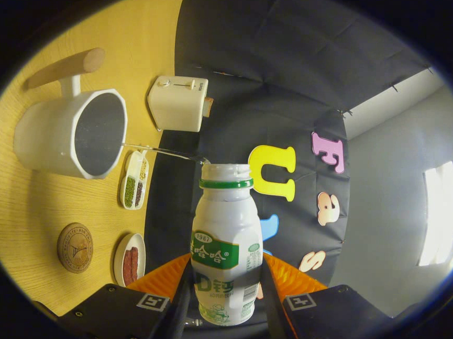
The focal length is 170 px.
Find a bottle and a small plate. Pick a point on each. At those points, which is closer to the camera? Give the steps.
Bottle: pixel (226, 240), depth ≈ 10.2 cm
Small plate: pixel (133, 240), depth ≈ 46.3 cm
Depths: 10.2 < 46.3
Closer to the camera: bottle
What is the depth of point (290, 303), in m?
0.062
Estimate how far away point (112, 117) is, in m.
0.144
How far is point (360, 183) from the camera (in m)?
1.999
